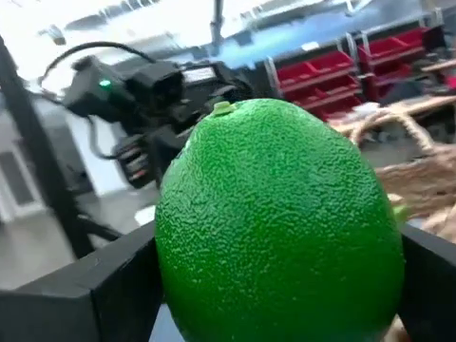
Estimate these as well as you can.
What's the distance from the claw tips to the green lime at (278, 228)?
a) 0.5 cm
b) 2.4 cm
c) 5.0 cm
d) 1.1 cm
c
